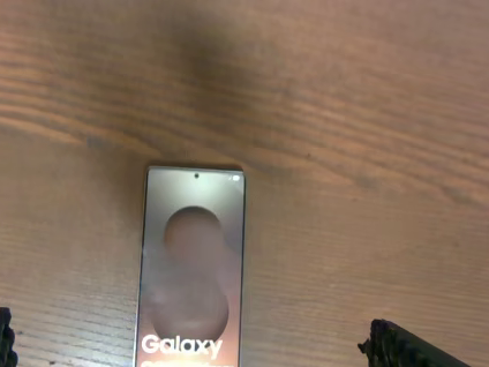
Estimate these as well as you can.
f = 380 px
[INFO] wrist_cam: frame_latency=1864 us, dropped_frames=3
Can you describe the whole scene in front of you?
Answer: I'm looking down at a brown wooden surface with visible grain. A phone with the word "Galaxy" on its screen lies on it, running off the bottom of the view. Dark tips, probably my gripper's, show at the lower left and right edges.
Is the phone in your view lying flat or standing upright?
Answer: Lying flat
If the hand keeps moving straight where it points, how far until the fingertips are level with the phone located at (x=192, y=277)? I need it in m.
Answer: roughly 0.157 meters
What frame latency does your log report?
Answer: 1864 us
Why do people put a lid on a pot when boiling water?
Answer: A lid keeps the heat in, so the water boils faster.
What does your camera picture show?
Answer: It shows a phone with a silvery and pinkish screen on a brown wooden surface, with dark tips at the lower edges.
